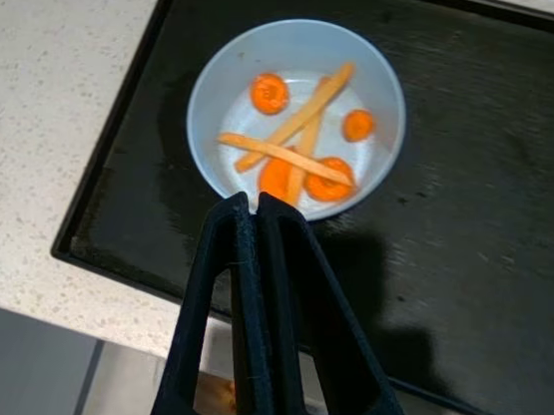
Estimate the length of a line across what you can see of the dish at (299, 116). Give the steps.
Physical size ≈ 12.2 cm
Edges: (192, 92), (403, 140)
Size in pixels = √((403 − 192)² + (140 − 92)²) = 216 px
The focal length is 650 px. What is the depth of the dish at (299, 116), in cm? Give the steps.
Depth = focal length × physical size ÷ size in pixels = 650 × 12.2 ÷ 216 = 36.7 cm
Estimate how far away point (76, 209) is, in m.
0.414
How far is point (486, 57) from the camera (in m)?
0.399
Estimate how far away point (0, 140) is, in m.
0.451
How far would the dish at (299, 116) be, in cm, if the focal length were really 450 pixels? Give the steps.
Depth = focal length × physical size ÷ size in pixels = 450 × 12.2 ÷ 216 = 25.4 cm
